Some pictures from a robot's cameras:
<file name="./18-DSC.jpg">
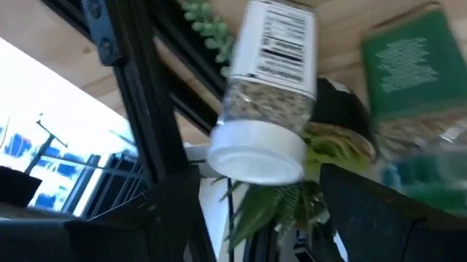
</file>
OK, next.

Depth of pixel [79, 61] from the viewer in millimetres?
Approximately 236 mm
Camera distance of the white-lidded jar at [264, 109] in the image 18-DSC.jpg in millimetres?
Approximately 104 mm
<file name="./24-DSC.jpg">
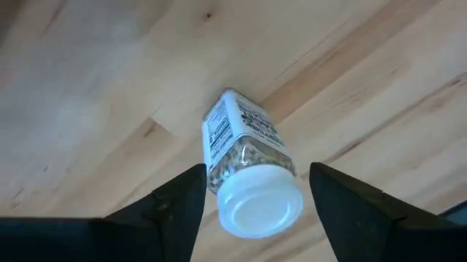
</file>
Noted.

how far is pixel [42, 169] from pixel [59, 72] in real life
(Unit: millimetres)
Approximately 100 mm
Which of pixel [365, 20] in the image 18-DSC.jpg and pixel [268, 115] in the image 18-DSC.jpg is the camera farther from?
Pixel [365, 20] in the image 18-DSC.jpg
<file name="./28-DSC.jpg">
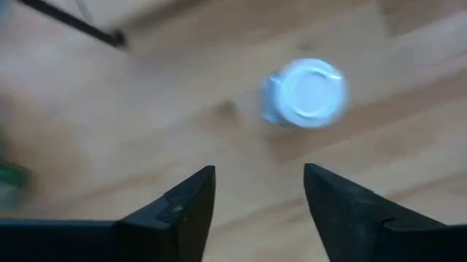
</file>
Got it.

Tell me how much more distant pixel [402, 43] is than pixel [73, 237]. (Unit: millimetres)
Approximately 216 mm
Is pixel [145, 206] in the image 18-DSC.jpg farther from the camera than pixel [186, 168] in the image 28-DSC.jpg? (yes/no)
No
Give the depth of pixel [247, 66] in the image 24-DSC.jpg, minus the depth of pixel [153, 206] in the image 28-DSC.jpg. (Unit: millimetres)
121 mm
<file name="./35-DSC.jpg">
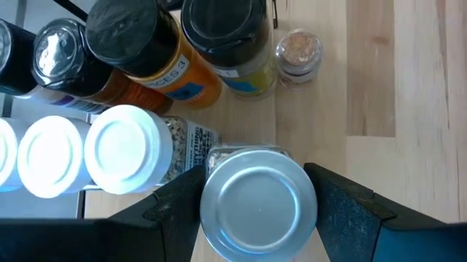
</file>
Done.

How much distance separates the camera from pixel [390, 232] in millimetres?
Approximately 56 mm
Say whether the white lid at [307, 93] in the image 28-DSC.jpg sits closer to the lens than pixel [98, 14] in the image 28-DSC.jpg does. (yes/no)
Yes
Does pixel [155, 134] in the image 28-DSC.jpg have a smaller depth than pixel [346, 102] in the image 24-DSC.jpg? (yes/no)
No
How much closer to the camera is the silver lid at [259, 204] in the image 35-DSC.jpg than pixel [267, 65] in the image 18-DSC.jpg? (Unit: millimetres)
26 mm
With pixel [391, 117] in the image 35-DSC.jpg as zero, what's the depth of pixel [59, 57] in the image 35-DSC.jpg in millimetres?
Approximately -90 mm
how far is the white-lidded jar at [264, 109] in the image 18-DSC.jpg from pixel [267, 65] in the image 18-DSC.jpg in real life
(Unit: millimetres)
Approximately 25 mm
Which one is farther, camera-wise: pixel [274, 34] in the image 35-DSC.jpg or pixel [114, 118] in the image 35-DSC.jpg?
Pixel [274, 34] in the image 35-DSC.jpg
